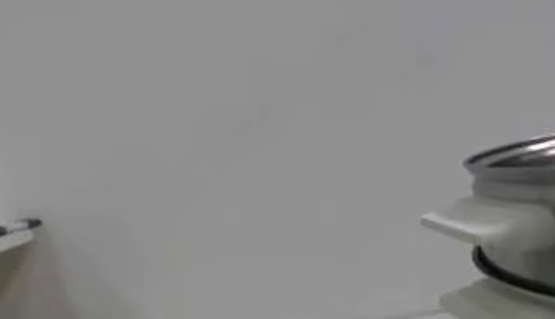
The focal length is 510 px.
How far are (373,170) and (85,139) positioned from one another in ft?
1.253

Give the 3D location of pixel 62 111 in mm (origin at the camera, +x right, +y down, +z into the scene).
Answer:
(-288, -63, 666)

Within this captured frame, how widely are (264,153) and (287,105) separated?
67 millimetres

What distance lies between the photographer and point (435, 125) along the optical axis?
658 millimetres

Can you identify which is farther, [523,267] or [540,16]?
[540,16]

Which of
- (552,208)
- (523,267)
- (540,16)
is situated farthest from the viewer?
(540,16)

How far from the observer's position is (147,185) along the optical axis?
2.190 feet

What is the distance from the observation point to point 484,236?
0.932 ft

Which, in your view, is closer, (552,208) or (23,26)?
(552,208)

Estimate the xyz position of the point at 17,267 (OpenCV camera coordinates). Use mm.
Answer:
(-366, 151, 675)

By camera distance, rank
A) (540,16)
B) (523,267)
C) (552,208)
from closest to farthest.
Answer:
(552,208)
(523,267)
(540,16)

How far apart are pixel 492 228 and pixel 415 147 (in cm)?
38.3

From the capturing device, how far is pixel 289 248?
26.31 inches

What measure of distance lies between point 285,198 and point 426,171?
181 mm

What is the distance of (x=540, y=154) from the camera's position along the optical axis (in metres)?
0.440

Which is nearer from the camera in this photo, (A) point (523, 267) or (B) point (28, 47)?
(A) point (523, 267)

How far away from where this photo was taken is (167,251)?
2.201ft

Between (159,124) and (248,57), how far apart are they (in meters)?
0.144

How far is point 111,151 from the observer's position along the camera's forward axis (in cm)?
66.7

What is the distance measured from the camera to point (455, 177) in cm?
66.2

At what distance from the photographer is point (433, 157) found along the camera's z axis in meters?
0.660

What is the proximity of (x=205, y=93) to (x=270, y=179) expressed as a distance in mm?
139

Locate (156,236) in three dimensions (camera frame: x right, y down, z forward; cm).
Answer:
(-16.5, 10.4, 67.0)
